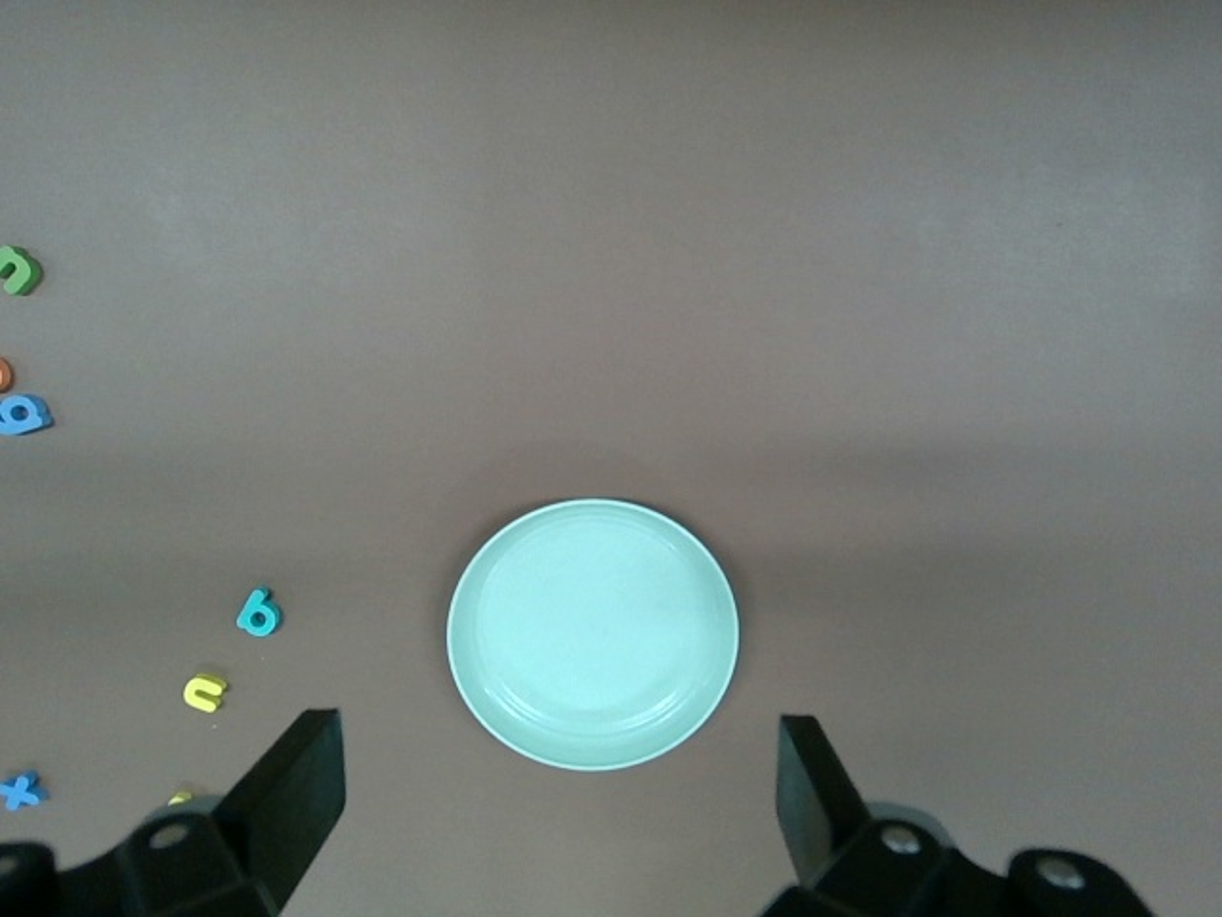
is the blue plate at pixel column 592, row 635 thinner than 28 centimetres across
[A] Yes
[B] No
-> [A] Yes
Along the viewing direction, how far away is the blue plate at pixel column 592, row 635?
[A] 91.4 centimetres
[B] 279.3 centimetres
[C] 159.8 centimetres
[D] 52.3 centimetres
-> [D] 52.3 centimetres
